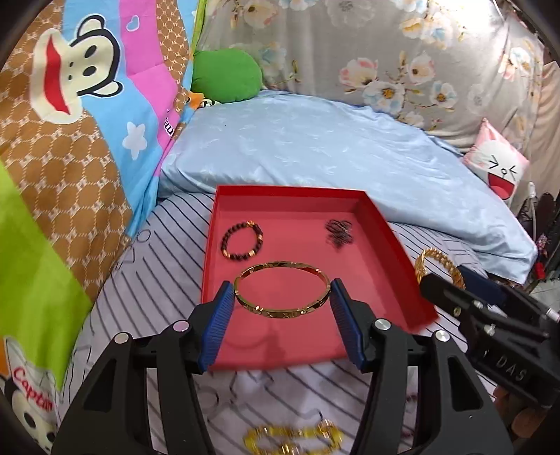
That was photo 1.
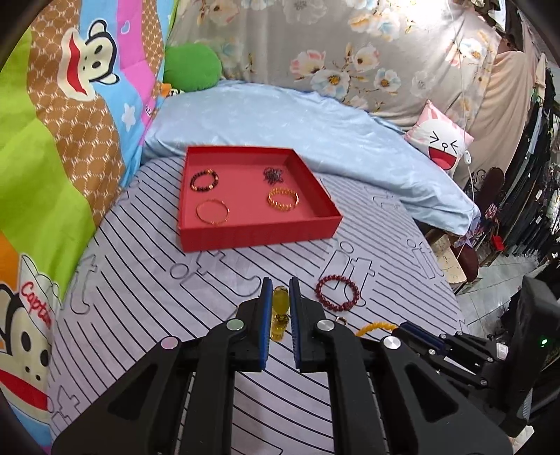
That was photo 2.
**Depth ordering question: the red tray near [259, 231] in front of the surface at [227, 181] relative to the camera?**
yes

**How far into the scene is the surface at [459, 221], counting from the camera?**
0.609m

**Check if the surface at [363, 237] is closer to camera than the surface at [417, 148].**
yes

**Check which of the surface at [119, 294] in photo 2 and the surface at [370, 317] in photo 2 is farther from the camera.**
the surface at [370, 317] in photo 2

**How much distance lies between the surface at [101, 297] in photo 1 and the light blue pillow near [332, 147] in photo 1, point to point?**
0.548m

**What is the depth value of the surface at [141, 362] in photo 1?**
0.057m

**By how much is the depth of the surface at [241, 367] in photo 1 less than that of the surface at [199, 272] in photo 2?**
0.091m

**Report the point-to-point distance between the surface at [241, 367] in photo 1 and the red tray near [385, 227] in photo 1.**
0.258m

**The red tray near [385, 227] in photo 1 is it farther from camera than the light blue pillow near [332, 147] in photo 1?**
no

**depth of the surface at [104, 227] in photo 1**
0.211m

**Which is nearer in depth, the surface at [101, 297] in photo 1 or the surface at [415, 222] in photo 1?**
the surface at [101, 297] in photo 1

